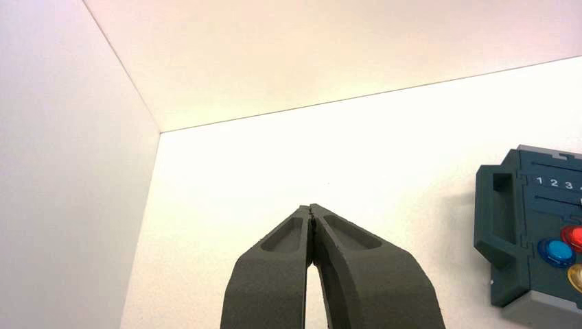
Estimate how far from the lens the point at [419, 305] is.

It's about 0.069m away.

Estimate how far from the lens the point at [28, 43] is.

It's about 0.357m away.

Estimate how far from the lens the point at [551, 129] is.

It's about 0.532m away.

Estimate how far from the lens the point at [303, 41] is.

It's about 0.550m away.

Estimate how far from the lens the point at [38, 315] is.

It's about 0.322m away.

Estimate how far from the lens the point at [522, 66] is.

It's about 0.649m away.

